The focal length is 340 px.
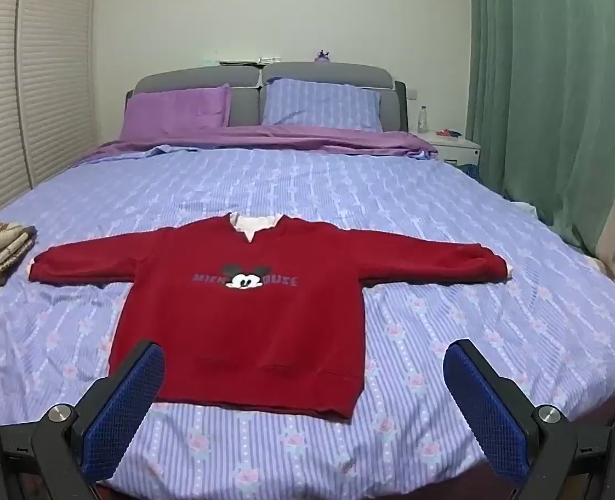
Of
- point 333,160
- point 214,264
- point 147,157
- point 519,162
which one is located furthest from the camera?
point 519,162

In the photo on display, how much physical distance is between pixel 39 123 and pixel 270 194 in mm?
1793

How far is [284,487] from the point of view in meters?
0.28

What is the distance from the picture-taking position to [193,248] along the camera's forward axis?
59.8 centimetres

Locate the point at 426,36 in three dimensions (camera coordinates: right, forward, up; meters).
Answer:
(0.876, 2.007, 1.555)

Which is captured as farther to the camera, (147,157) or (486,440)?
(147,157)

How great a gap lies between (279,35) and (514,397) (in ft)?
8.24

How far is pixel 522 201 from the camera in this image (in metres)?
1.72

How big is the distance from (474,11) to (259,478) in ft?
9.17

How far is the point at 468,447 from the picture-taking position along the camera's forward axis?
306mm

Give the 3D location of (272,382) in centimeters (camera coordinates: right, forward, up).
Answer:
(-4.1, 37.2, -15.5)

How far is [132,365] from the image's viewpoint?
3.64 inches

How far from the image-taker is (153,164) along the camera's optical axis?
3.762 ft

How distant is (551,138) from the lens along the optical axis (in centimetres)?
135.8

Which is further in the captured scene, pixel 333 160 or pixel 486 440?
pixel 333 160

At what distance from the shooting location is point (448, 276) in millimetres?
528

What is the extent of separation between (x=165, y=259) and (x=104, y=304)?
0.14 meters

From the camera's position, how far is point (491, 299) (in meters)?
0.50

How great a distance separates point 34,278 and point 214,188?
51.3 cm

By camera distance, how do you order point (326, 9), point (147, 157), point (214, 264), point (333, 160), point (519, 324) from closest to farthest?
point (519, 324) < point (214, 264) < point (333, 160) < point (147, 157) < point (326, 9)

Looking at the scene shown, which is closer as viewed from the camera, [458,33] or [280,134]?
[280,134]

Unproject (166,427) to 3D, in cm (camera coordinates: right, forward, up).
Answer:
(-15.8, 31.9, -20.1)

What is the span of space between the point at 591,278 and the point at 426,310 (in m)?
0.41
